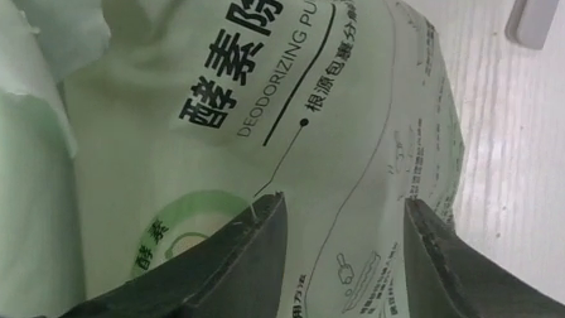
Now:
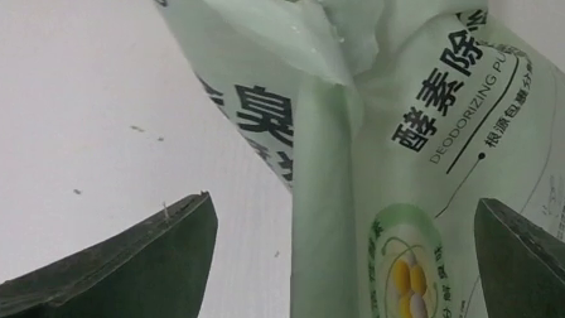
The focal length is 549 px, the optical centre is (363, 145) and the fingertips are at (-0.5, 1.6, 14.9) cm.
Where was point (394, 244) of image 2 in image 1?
[186, 241]
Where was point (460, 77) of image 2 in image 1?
[257, 38]
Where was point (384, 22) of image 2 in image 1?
out of view
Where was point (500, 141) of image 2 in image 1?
[324, 104]
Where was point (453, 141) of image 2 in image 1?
[263, 111]
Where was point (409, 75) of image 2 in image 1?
[189, 39]
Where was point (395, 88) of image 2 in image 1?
[173, 58]
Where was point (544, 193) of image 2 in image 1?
[388, 151]
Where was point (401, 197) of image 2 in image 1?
[200, 184]
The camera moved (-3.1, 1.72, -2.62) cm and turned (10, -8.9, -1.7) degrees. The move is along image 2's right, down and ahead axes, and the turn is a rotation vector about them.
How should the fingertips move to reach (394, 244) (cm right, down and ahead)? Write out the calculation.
In image 1: (186, 241)
Lens distortion: small
Without the rotation = (186, 241) rotated by (-10, 8.9, 1.7) degrees = (267, 334)
Parallax in x = 267 − 394 = -127 px
Pixels from centre = 267 − 363 = -96 px
Depth = (focal length × move right − pixels from centre × move ahead) / parallax = (549 × (-3.1) − (-96) × (-2.62)) / (-127) = (-1701.9 − 251.52) / (-127) = -1953.42 / (-127) = 15.4 cm
Right of the camera = (x − centre x) × depth / focal length = (394 − 363) × 15.4 / 549 = 0.9 cm
Down from the camera = (y − centre y) × depth / focal length = (244 − 145) × 15.4 / 549 = 2.8 cm
From the fingertips = (right, down, depth) − fingertips = (0.9, 2.8, 15.4) − (-0.5, 1.6, 14.9) = (1.4, 1.2, 0.5) cm
Is that point where the fingertips would close? maybe
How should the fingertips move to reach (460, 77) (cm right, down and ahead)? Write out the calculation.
In image 1: (257, 38)
Lens distortion: small
Without the rotation = (257, 38) rotated by (-10, 8.9, 1.7) degrees = (347, 135)
Parallax in x = 347 − 460 = -113 px
Pixels from centre = 347 − 363 = -16 px
Depth = (focal length × move right − pixels from centre × move ahead) / parallax = (549 × (-3.1) − (-16) × (-2.62)) / (-113) = (-1701.9 − 41.92) / (-113) = -1743.82 / (-113) = 15.4 cm
Right of the camera = (x − centre x) × depth / focal length = (460 − 363) × 15.4 / 549 = 2.7 cm
Down from the camera = (y − centre y) × depth / focal length = (77 − 145) × 15.4 / 549 = -1.9 cm
From the fingertips = (right, down, depth) − fingertips = (2.7, -1.9, 15.4) − (-0.5, 1.6, 14.9) = (3.2, -3.5, 0.5) cm
Is that point where the fingertips would close? no
